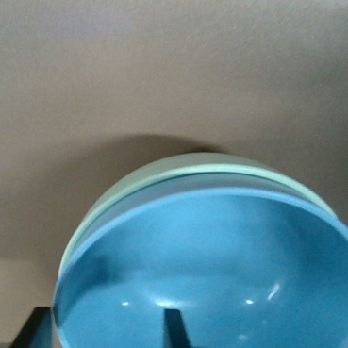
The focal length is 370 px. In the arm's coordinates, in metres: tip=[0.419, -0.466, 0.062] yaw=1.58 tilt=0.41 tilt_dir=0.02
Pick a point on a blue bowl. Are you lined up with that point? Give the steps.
Blue bowl: at (221, 283)
Where the gripper would land: (108, 292)
Offset right in the picture ≈ 0.062 m
Offset up in the picture ≈ -0.005 m (as if seen from straight overhead; perspective puts the point's pixel above the landing spot)
Picture right, in the arm's axes = (cos(yaw), sin(yaw)) = (cos(1.58), sin(1.58)) = (-0.009, 1.000)
Picture up, in the arm's axes = (-sin(yaw), cos(yaw)) = (-1.000, -0.009)
Move = offset right × picture right + offset up × picture up = 0.062 × (-0.009, 1.000) + (-0.005) × (-1.000, -0.009) = (0.004, 0.062) m
Target = tip + move = (0.419, -0.466) + (0.004, 0.062) = (0.423, -0.404) m
Distance to move = √(0.004² + 0.062²) = 0.062 m
Lined up (within 0.02 m)? 0.062 ≥ 0.02, so no
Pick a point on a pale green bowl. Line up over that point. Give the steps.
Pale green bowl: at (136, 184)
Where the gripper would land: (108, 292)
Offset right in the picture ≈ 0.015 m
Offset up in the picture ≈ 0.070 m
Picture right, in the arm's axes = (cos(yaw), sin(yaw)) = (cos(1.58), sin(1.58)) = (-0.009, 1.000)
Picture up, in the arm's axes = (-sin(yaw), cos(yaw)) = (-1.000, -0.009)
Move = offset right × picture right + offset up × picture up = 0.015 × (-0.009, 1.000) + 0.070 × (-1.000, -0.009) = (-0.070, 0.014) m
Target = tip + move = (0.419, -0.466) + (-0.070, 0.014) = (0.349, -0.452) m
Distance to move = √((-0.070)² + 0.014²) = 0.071 m
Lined up to begin with (within 0.02 m)? 0.071 ≥ 0.02, so no
